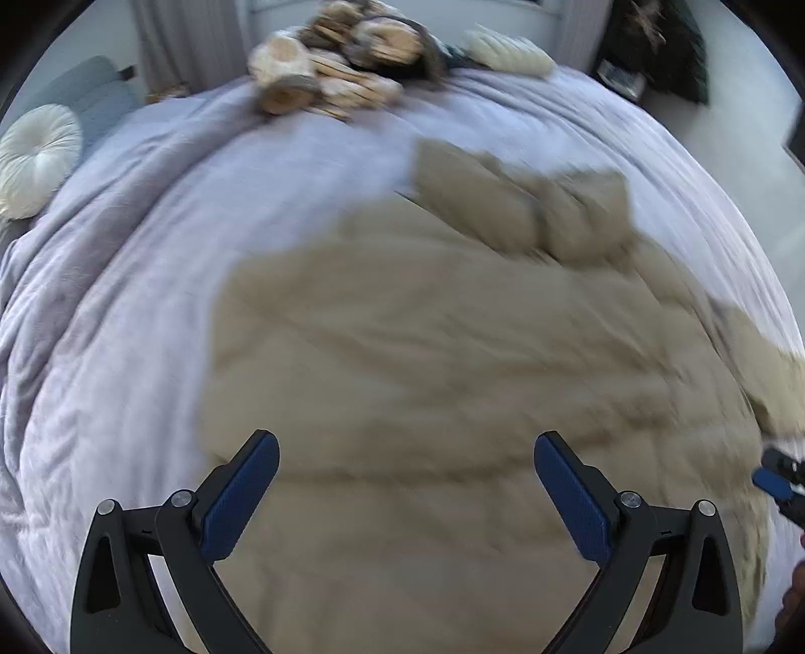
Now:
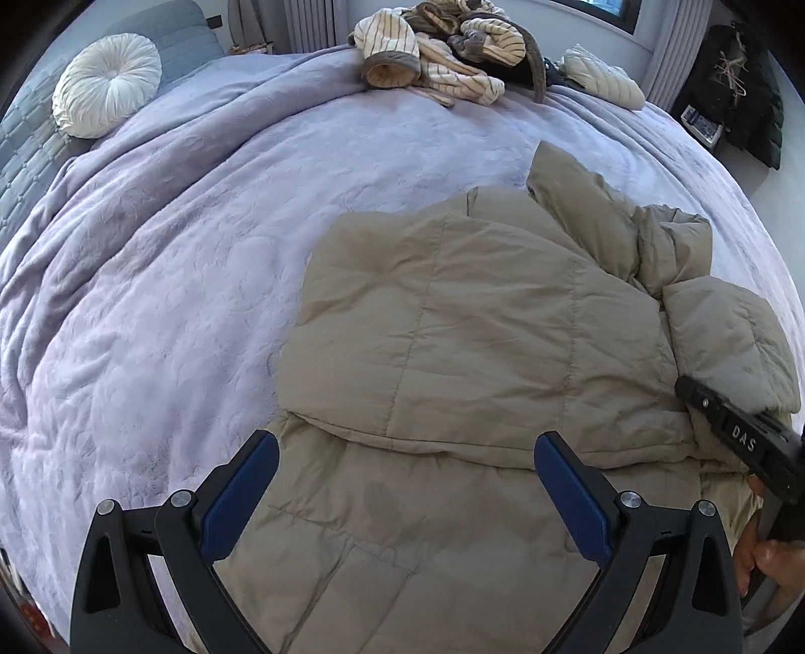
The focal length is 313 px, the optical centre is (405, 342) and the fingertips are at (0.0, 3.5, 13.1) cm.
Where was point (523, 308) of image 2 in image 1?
[401, 319]
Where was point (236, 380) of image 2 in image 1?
[176, 433]
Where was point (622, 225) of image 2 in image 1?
[516, 202]
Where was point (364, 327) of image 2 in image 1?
[264, 367]
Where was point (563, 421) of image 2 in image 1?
[461, 423]
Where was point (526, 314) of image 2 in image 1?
[404, 324]
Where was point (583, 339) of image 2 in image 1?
[469, 336]
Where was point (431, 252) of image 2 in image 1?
[311, 283]
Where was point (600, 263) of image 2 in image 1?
[494, 246]
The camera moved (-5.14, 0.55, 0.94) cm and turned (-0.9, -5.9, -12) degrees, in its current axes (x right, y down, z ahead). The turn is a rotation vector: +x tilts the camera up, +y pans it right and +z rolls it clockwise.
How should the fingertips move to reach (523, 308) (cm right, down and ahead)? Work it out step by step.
In image 1: (401, 319)
Lens distortion: too large to triangulate
Depth by eye ≈ 18.0 cm
Right of the camera ≈ 7.2 cm
Down from the camera ≈ -2.0 cm
Offset = (right, down, depth) − fingertips = (7.2, -2.0, 18.0) − (0.0, 3.5, 13.1) = (7.2, -5.5, 4.9) cm
Would closing now pinch that exact spot? no
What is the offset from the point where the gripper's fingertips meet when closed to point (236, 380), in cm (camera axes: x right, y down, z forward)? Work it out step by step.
In image 1: (176, 433)
Lens distortion: too large to triangulate
Depth by eye ≈ 21.5 cm
Right of the camera ≈ -13.0 cm
Down from the camera ≈ 2.9 cm
Offset = (right, down, depth) − fingertips = (-13.0, 2.9, 21.5) − (0.0, 3.5, 13.1) = (-13.0, -0.6, 8.4) cm
Would closing now pinch that exact spot? no
